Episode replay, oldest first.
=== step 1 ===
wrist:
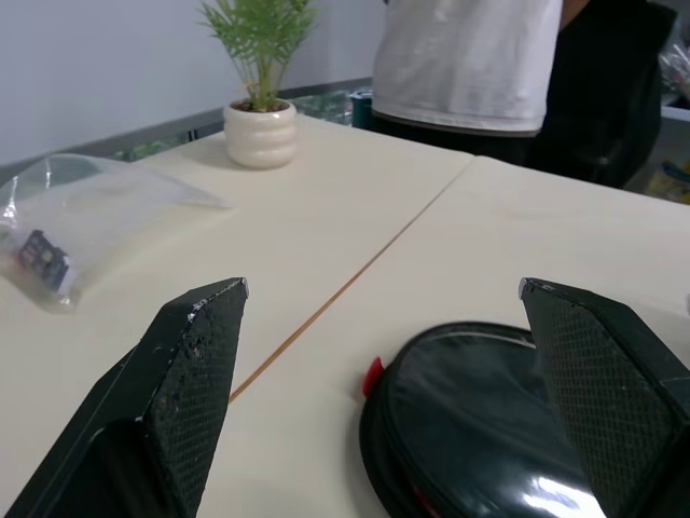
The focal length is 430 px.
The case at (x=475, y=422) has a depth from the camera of twenty-five centimetres.
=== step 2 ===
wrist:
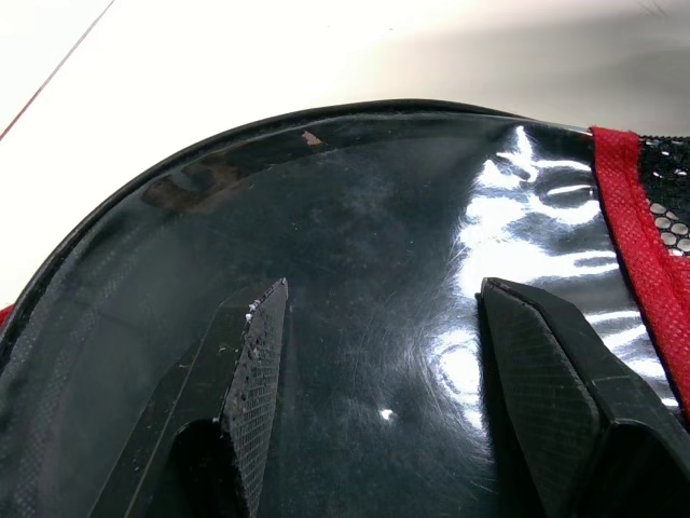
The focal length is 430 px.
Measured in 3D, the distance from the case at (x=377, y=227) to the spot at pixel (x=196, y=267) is five centimetres.
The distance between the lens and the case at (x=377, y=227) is twelve centimetres.
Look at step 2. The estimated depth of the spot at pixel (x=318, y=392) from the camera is ten centimetres.
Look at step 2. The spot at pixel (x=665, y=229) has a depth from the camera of ten centimetres.
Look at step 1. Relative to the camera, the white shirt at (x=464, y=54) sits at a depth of eighty-two centimetres.
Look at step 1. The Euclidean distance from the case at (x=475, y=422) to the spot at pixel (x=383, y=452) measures six centimetres.
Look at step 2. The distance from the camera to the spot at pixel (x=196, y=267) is twelve centimetres.
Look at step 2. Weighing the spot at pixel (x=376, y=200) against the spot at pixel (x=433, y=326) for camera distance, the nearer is the spot at pixel (x=433, y=326).
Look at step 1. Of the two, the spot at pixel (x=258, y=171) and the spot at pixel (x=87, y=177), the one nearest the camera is the spot at pixel (x=87, y=177).
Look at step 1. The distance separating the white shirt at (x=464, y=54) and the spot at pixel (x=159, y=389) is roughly ninety-one centimetres.
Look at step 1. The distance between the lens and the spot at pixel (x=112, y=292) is thirty-five centimetres.
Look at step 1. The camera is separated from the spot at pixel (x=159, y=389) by six centimetres.
